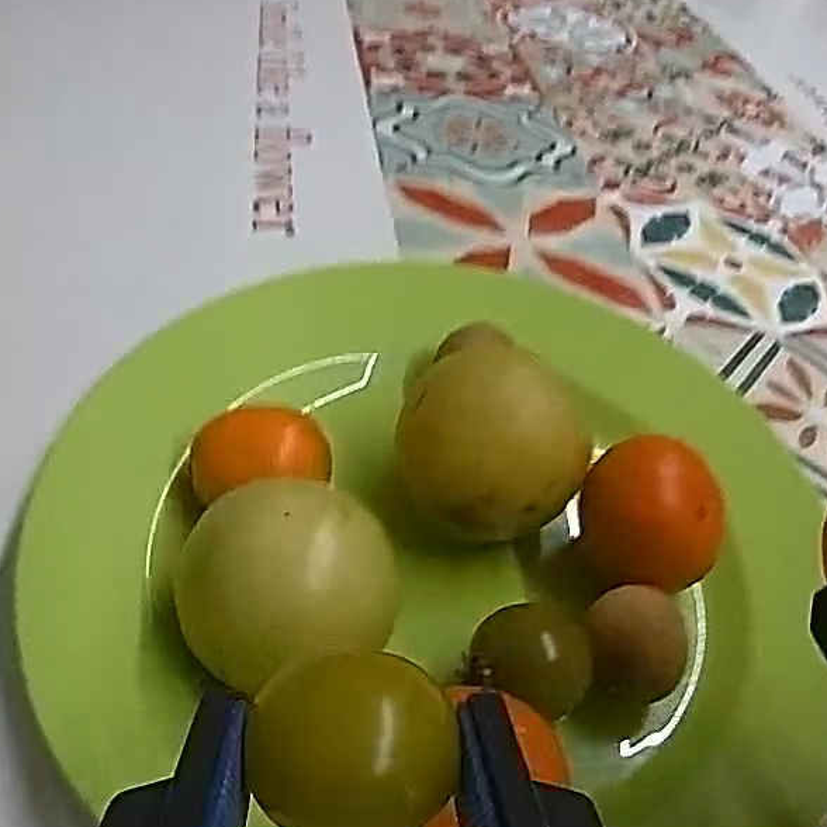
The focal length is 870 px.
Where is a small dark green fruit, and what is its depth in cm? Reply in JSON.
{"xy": [530, 656], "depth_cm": 18.0}
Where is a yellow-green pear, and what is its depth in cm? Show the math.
Position in the image: (491, 438)
Endpoints: (423, 526), (546, 365)
Span in pixels = sqrt((546 - 423)^2 + (526 - 365)^2) = 203 px
Real span: about 5.0 cm
Distance from the camera = focal length * real span / span in pixels = 870 * 5.0 / 203 = 21.4 cm
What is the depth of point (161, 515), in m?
0.21
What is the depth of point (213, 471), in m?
0.20
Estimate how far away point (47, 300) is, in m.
0.28
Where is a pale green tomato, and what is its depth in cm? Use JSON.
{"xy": [283, 580], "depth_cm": 17.0}
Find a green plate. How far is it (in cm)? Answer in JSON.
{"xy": [755, 779], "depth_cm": 17.9}
